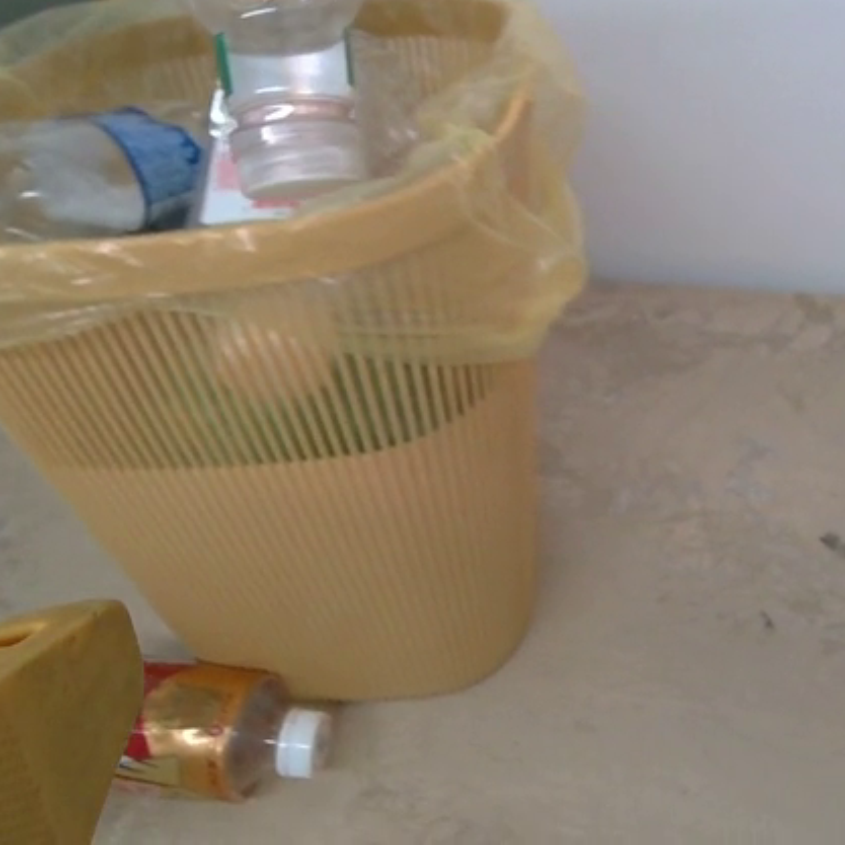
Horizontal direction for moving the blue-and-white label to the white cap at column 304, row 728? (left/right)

Right.

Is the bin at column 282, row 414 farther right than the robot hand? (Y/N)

N.

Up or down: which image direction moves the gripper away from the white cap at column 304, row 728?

Up.

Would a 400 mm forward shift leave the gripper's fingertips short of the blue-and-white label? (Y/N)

N.

